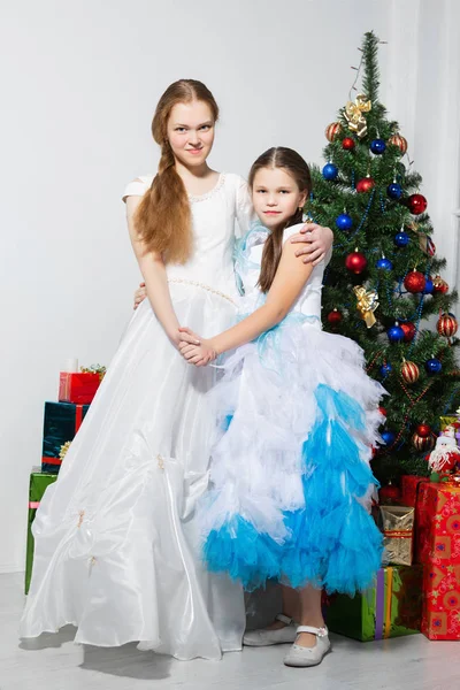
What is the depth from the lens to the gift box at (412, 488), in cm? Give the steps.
Opposite edges: (414, 475), (414, 507)
Physical size parallel to the image plane: about 9.2 cm
Size in pixels = 507 - 475 = 32 px
Focal length: about 860 px
Distance from the camera = focal length * physical size / size in pixels = 860 * 9.2 / 32 = 247.2 cm
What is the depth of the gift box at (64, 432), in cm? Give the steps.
Opposite edges: (61, 401), (56, 471)
Physical size parallel to the image plane: about 21.1 cm
Size in pixels = sqrt((61 - 56)^2 + (471 - 401)^2) = 70 px
Distance from the camera = focal length * physical size / size in pixels = 860 * 21.1 / 70 = 259.2 cm
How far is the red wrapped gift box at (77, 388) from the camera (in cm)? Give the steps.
Opposite edges: (58, 383), (100, 383)
Physical size parallel to the image plane: about 12.7 cm
Size in pixels = 100 - 58 = 42 px
Distance from the camera = focal length * physical size / size in pixels = 860 * 12.7 / 42 = 260.0 cm
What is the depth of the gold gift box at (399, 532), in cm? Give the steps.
Opposite edges: (397, 505), (395, 564)
Physical size parallel to the image plane: about 15.8 cm
Size in pixels = sqrt((397 - 395)^2 + (564 - 505)^2) = 59 px
Distance from the camera = focal length * physical size / size in pixels = 860 * 15.8 / 59 = 230.3 cm
